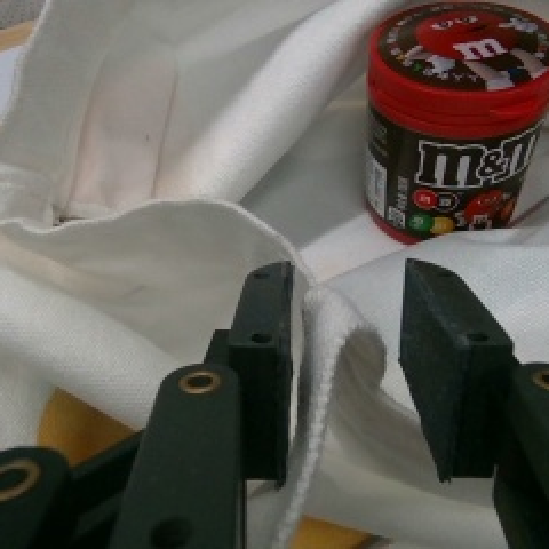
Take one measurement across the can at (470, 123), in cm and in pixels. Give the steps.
True span ≈ 5.5 cm
Edges: (371, 123), (540, 123)
Span in the image = 540 - 371 = 169 px
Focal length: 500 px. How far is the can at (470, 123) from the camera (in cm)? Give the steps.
Distance = focal length · true span / span in the image = 500 · 5.5 / 169 = 16.3 cm
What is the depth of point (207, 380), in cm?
7.3
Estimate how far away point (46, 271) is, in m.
0.12
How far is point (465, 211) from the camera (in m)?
0.18
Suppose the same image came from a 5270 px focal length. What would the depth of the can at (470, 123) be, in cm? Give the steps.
Distance = focal length · true span / span in the image = 5270 · 5.5 / 169 = 171.5 cm
